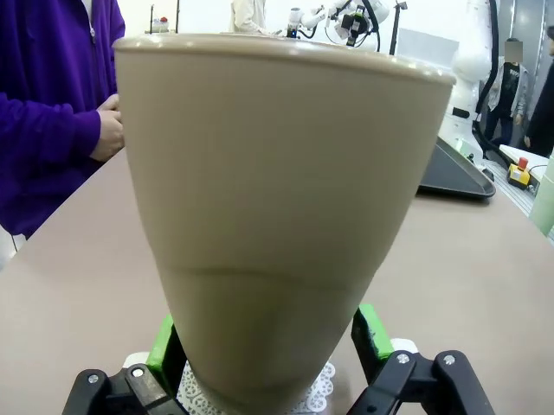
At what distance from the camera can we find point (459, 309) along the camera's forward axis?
0.694 ft

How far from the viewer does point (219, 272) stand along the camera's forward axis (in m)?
0.071

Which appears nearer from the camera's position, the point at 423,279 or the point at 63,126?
the point at 423,279

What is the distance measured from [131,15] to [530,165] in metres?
5.025

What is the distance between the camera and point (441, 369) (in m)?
0.085

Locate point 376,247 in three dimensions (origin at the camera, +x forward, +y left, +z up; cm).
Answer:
(7.4, -2.6, -0.8)

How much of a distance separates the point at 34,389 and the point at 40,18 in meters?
0.525

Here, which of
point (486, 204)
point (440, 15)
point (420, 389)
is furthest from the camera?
point (440, 15)

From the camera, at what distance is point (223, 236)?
0.216 ft

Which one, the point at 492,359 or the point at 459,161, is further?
the point at 459,161

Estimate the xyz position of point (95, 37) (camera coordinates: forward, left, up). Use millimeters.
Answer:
(459, 329, 332)

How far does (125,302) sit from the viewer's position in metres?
0.195

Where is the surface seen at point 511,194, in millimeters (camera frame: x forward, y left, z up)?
(775, -746, 60)

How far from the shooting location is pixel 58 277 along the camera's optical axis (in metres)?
0.202

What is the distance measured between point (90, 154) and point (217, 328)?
0.495 meters

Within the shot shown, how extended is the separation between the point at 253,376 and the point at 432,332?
0.153 metres

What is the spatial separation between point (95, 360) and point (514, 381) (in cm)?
27.6

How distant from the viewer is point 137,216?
28.6cm

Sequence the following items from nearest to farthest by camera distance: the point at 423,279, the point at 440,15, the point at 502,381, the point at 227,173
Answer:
the point at 227,173 → the point at 502,381 → the point at 423,279 → the point at 440,15

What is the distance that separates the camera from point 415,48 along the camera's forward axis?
1948 millimetres

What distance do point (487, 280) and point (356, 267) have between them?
9.96 inches

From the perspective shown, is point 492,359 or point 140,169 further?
point 492,359

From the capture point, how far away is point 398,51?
2.014 metres
